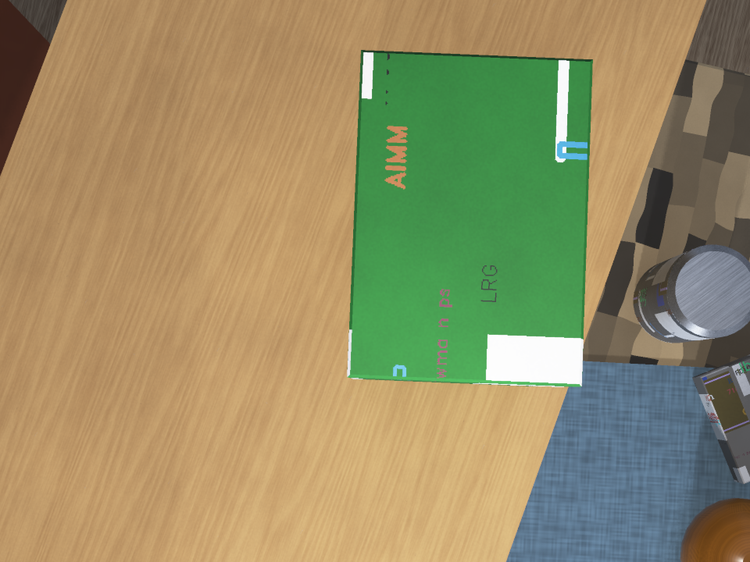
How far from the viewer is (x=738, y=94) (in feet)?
3.61

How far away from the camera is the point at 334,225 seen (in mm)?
636

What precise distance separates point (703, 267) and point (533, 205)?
0.51 m

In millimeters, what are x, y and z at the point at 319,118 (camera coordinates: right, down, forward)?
(-21, -61, 639)

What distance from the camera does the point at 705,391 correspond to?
3.478 feet

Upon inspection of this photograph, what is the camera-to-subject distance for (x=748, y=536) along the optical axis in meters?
1.02

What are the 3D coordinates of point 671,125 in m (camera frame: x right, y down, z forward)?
(0.192, -0.101, 1.100)

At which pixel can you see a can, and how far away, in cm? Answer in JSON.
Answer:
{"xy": [694, 295], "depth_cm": 95.9}

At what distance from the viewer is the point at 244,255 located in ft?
2.09

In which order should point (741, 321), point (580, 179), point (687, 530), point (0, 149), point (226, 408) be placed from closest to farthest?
point (580, 179) → point (226, 408) → point (741, 321) → point (687, 530) → point (0, 149)

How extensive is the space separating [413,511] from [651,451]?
0.48 metres

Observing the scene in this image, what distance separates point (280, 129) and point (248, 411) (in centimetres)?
10.7

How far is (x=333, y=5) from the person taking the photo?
2.105 feet

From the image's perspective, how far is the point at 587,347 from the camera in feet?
3.58

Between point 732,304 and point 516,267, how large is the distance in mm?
515

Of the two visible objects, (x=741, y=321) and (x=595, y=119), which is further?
(x=741, y=321)

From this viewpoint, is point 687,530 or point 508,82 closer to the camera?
point 508,82

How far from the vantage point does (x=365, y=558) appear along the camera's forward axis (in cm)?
62.9
